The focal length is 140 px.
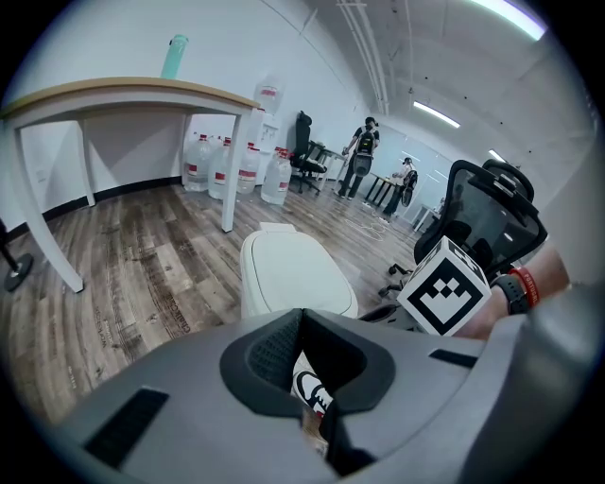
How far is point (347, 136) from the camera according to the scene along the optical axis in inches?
151.33

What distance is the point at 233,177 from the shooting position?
72.8 centimetres

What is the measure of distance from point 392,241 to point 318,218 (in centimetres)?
135.8

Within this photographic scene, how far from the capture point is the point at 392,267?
1.32 m

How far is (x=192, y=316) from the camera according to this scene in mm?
475

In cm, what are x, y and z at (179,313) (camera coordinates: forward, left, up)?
(45.6, 51.6, -31.1)

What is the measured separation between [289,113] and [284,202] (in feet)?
5.22

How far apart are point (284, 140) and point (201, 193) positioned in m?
1.69

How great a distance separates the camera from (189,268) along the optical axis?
63.7 centimetres

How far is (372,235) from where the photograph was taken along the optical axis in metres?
1.97

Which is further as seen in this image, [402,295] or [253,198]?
[253,198]

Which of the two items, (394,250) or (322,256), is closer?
(322,256)

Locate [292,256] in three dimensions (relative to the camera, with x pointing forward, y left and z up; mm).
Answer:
(335, 24, -41)

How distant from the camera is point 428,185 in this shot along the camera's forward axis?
393.7cm

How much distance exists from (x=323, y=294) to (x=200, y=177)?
162.1cm

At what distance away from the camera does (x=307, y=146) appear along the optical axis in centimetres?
237.3

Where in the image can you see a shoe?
(309, 390)
